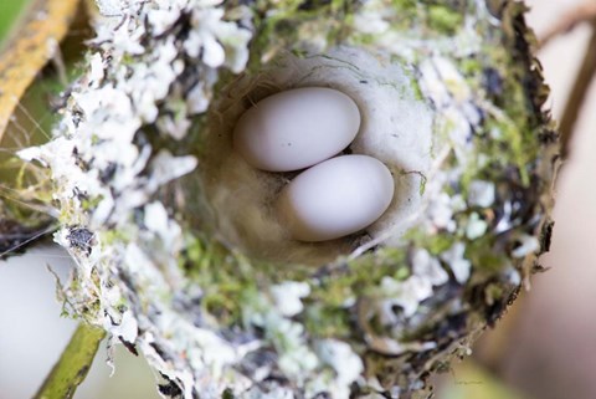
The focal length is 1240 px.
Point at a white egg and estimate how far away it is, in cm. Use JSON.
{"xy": [297, 128], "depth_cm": 12.3}
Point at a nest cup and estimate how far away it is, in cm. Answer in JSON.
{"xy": [375, 139], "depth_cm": 13.2}
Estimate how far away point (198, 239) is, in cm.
11.2
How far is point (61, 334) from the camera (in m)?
0.14
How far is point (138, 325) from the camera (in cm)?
11.8
